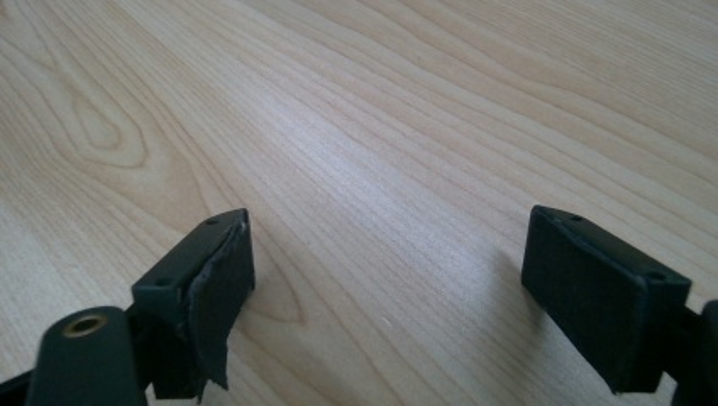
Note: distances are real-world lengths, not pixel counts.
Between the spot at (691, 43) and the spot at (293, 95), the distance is 16.7 centimetres.
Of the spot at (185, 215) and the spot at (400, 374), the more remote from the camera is the spot at (185, 215).
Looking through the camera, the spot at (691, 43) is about 15.4 centimetres away.
